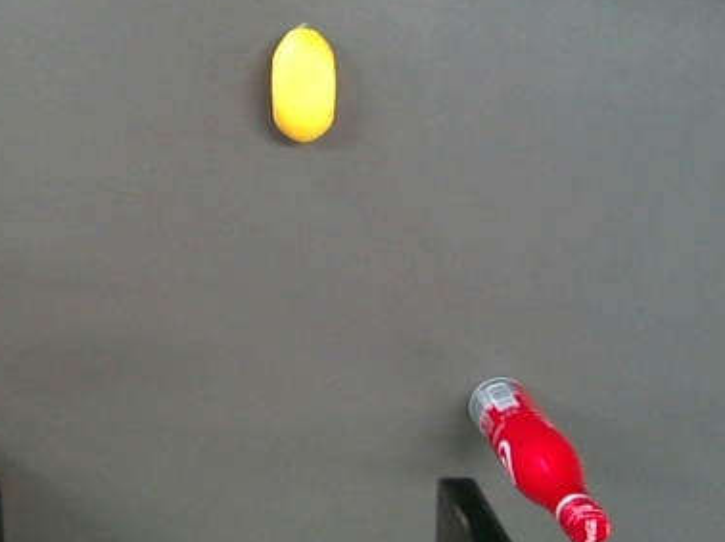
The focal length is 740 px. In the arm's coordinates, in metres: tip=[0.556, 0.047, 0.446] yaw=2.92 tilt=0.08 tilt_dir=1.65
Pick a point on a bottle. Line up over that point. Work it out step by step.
Bottle: pixel (541, 462)
Spot straight below the gripper: (233, 188)
Offset right in the picture ≈ 0.212 m
Offset up in the picture ≈ -0.182 m
Picture right, in the arm's axes = (cos(yaw), sin(yaw)) = (cos(2.92), sin(2.92)) = (-0.976, 0.220)
Picture up, in the arm's axes = (-sin(yaw), cos(yaw)) = (-0.220, -0.976)
Move = offset right · picture right + offset up · picture up = 0.212 · (-0.976, 0.220) + (-0.182) · (-0.220, -0.976) = (-0.167, 0.224) m
Target = tip + move = (0.556, 0.047) + (-0.167, 0.224) = (0.389, 0.271) m
Length of the move = √((-0.167)² + 0.224²) = 0.279 m
Lined up to begin with (within 0.02 m)? 0.279 ≥ 0.02, so no
